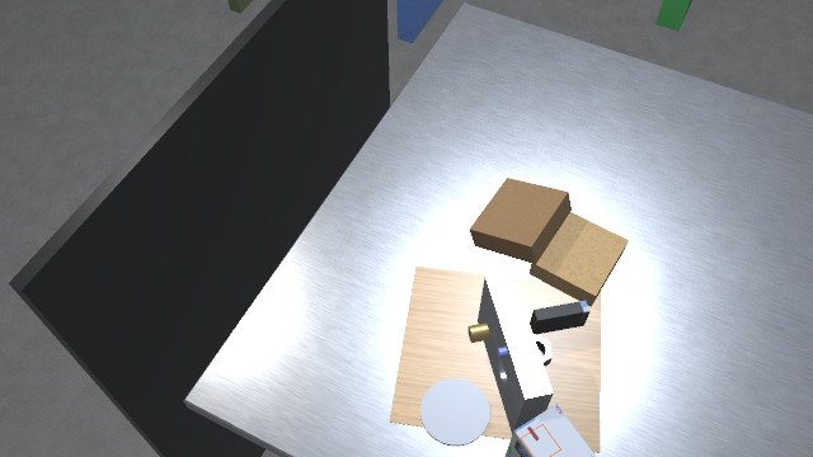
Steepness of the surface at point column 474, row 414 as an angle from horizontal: 0 degrees
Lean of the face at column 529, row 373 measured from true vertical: 90 degrees
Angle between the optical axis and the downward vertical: 34 degrees
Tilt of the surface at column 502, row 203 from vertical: 71 degrees
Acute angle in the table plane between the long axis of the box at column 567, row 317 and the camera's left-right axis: 11 degrees
